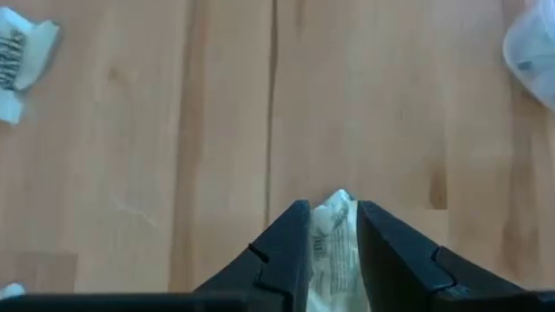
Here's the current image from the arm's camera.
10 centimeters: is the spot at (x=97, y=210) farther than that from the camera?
Yep
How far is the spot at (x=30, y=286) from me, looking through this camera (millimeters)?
Approximately 171 millimeters
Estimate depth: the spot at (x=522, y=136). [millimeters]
Approximately 167 millimeters
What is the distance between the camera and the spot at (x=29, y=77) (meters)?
Approximately 0.186 meters
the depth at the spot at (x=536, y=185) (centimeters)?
Approximately 16.4 centimeters
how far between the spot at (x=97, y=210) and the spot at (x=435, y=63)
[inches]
Approximately 7.0 inches
